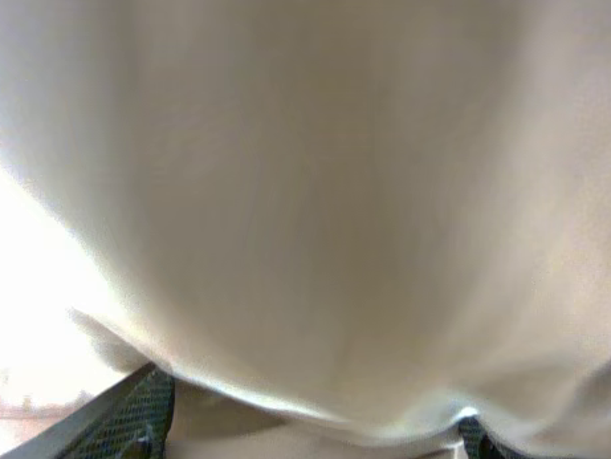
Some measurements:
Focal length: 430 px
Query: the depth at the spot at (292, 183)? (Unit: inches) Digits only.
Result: 3.1
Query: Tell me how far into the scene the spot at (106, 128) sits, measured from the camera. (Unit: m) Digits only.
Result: 0.079
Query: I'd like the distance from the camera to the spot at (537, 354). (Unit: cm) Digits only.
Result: 8.9
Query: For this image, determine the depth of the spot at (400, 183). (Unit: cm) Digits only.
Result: 7.7
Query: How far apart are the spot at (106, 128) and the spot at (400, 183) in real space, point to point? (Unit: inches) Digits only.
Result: 2.1
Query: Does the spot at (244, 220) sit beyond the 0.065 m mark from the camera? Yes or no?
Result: Yes
